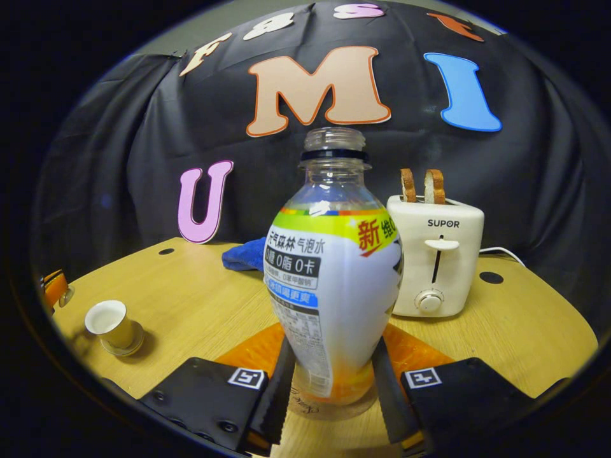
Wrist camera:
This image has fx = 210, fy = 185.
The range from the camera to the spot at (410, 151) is 15.7in.
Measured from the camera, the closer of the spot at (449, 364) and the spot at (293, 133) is the spot at (449, 364).
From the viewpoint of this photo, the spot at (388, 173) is 17.2in away.
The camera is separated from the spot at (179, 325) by 9.6in.
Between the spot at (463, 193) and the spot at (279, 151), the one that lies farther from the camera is the spot at (279, 151).
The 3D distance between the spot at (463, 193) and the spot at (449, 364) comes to 18.2in.
